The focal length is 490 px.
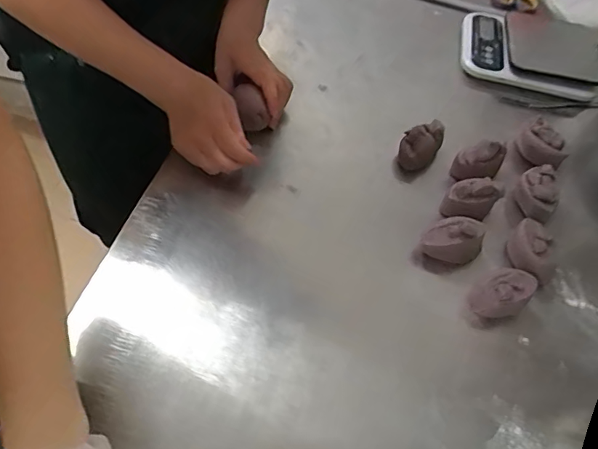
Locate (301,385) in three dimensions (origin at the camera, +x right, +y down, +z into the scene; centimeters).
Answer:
(0.2, 15.2, 46.4)

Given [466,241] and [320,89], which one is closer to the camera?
[466,241]

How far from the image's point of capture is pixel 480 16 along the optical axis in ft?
2.543

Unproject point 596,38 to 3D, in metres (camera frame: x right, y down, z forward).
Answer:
(0.485, -0.302, 0.795)

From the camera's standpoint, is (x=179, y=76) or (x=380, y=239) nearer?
(x=179, y=76)

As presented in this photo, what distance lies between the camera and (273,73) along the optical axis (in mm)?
624

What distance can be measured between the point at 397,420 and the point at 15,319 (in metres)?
0.330

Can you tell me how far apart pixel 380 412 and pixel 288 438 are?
8.9cm

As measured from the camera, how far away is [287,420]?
0.449 meters

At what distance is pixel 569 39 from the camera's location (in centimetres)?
80.7

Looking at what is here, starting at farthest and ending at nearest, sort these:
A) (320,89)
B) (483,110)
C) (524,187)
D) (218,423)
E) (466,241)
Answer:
1. (483,110)
2. (320,89)
3. (524,187)
4. (466,241)
5. (218,423)

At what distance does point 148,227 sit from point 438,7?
1.997 feet

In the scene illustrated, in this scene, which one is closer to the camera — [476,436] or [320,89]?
[476,436]

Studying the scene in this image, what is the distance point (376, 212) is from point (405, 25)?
0.349m

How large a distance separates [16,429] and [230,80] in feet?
1.484

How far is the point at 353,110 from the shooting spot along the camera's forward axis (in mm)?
680

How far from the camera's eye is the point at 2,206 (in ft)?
0.958

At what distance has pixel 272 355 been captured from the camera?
47.7 cm

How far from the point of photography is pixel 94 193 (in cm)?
88.1

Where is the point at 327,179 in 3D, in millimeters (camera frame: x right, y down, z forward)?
(41, -65, 707)

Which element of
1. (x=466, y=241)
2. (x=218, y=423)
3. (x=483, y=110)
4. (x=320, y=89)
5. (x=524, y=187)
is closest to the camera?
(x=218, y=423)

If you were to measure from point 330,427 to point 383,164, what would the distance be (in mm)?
338

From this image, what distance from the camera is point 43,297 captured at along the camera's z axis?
0.316 m
